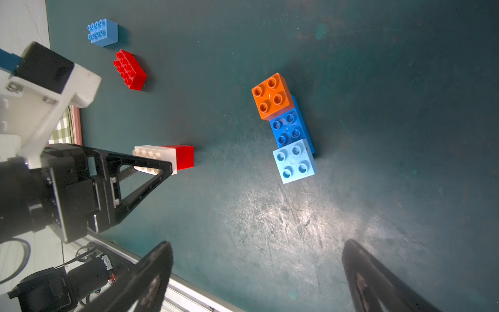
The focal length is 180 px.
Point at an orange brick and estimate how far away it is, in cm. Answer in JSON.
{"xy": [271, 92], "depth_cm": 17.2}
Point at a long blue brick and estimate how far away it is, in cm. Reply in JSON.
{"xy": [103, 29], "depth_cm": 33.7}
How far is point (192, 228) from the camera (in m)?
0.290
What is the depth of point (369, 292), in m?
0.075
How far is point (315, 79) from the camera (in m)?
0.189
